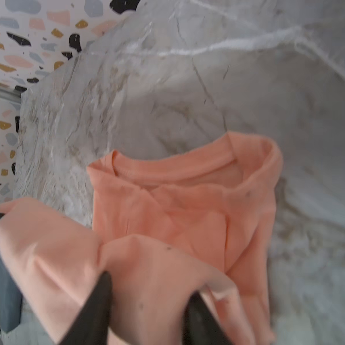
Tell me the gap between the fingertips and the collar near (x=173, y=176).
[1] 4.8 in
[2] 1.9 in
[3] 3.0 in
1
